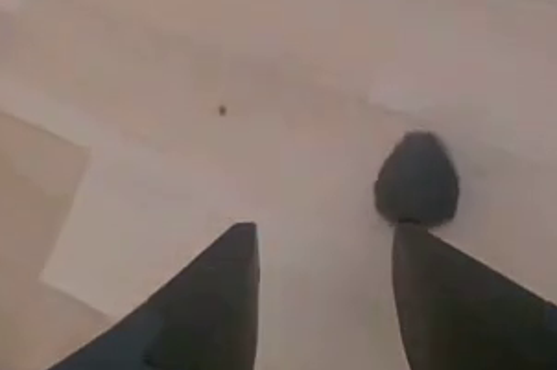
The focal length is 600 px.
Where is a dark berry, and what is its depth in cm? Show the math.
Position in the image: (419, 177)
Edges: (377, 179), (458, 179)
Span in the image = 458 - 377 = 81 px
True span ≈ 2.3 cm
Distance from the camera = focal length · true span / span in the image = 600 · 2.3 / 81 = 17.0 cm
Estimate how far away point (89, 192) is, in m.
0.205
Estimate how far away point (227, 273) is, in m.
0.081
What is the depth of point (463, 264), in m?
0.087
